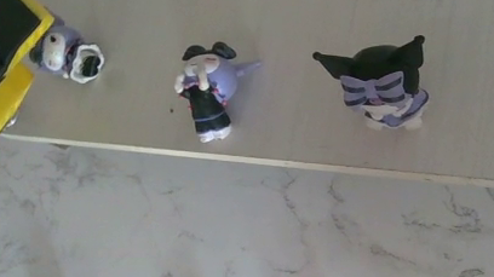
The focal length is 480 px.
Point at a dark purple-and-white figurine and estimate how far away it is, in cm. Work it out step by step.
Location: (62, 52)
Endpoints: (56, 74), (83, 37)
Apparent size = √((83 − 56)² + (74 − 37)²) = 46 px
Real size ≈ 3.5 cm
Depth = focal length × real size / apparent size = 480 × 3.5 / 46 = 36.5 cm
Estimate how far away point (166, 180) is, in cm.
40.2
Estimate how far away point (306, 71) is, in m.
0.29
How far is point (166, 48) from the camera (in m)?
0.35
